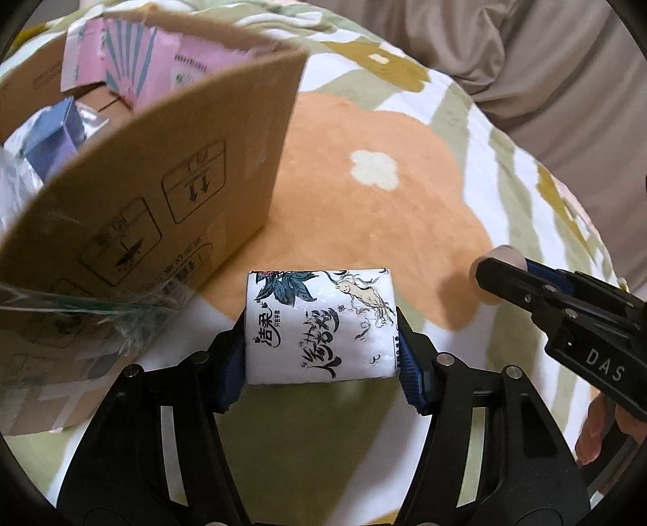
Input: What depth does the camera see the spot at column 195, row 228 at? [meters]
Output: Somewhere near 0.076 meters.
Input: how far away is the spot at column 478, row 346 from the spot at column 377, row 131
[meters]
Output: 0.217 meters or so.
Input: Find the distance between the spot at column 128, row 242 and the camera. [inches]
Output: I'd say 1.9 inches.
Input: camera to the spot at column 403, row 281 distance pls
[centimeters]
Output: Depth: 15.6 centimeters.
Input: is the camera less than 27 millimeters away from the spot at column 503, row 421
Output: no
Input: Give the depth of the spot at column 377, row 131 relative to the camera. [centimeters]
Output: The depth is 23.0 centimeters.
